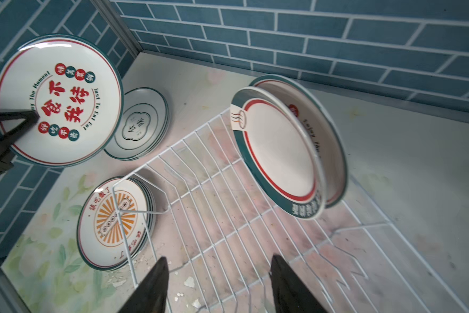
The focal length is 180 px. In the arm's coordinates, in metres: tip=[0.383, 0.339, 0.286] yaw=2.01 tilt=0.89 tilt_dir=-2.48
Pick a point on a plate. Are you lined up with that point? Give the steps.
Plate: pixel (59, 78)
Spot straight below the gripper: (252, 249)
Error right in the image ≈ -0.280 m
Error up in the image ≈ 0.244 m
Image right, in the arm's axes = (cos(yaw), sin(yaw)) = (cos(2.01), sin(2.01)) = (-0.425, 0.905)
Image up, in the arm's axes = (-sin(yaw), cos(yaw)) = (-0.905, -0.425)
Move = error right * image right + error up * image up = -0.280 * (-0.425, 0.905) + 0.244 * (-0.905, -0.425) = (-0.102, -0.357) m
Goal = tip + move = (0.383, 0.339) + (-0.102, -0.357) = (0.281, -0.018) m
Length of the move = sqrt((-0.102)^2 + (-0.357)^2) = 0.371 m
Lined up (within 0.02 m)? 0.371 >= 0.02, so no
